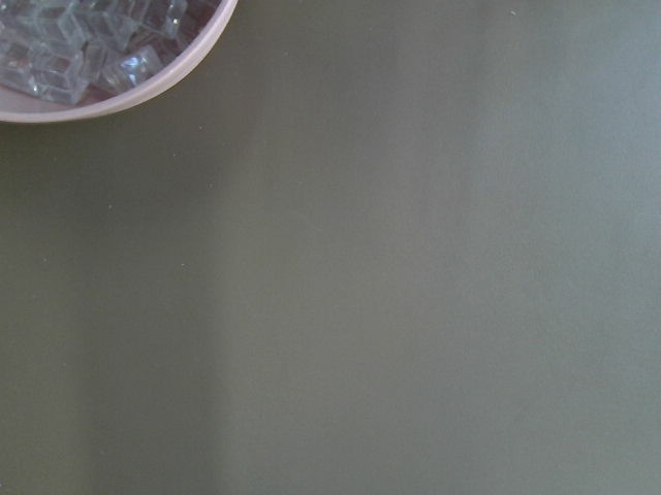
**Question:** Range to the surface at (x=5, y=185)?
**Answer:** 298 millimeters

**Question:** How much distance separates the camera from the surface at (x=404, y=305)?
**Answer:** 323 millimeters

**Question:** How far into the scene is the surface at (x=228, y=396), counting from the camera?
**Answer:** 322 millimeters

